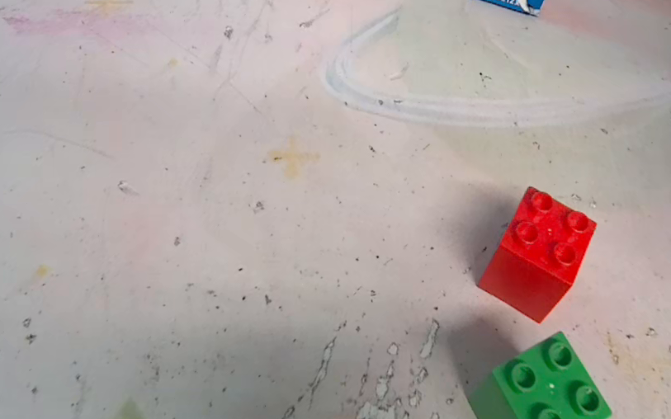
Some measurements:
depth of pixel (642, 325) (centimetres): 23.6
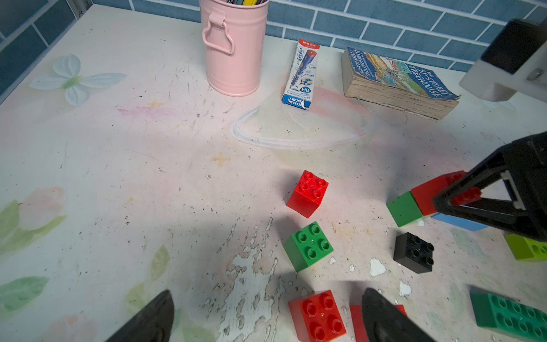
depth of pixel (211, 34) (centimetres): 25.9
